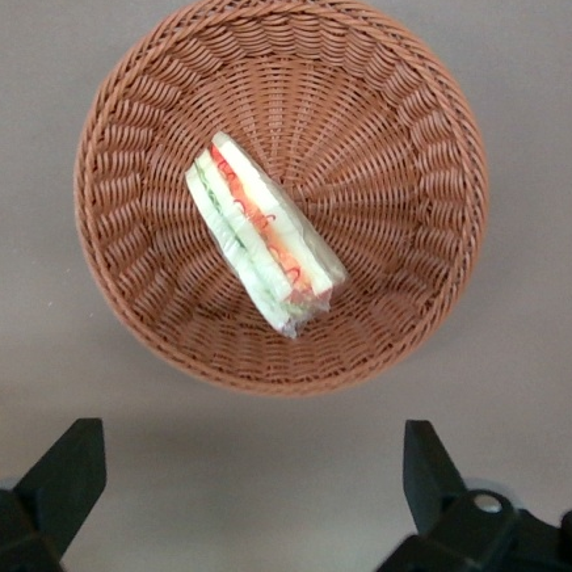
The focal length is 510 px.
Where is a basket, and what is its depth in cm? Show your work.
Position in the image: (398, 139)
Edges: (75, 190), (487, 190)
Apparent span = 487 - 75 = 412 px
Physical span: about 28.7 cm
Depth = focal length * physical span / apparent span = 510 * 28.7 / 412 = 35.5 cm
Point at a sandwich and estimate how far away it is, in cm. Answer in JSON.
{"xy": [264, 235], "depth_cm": 32.7}
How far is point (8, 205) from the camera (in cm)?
41.4
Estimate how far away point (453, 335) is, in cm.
44.7
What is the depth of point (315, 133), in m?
0.382
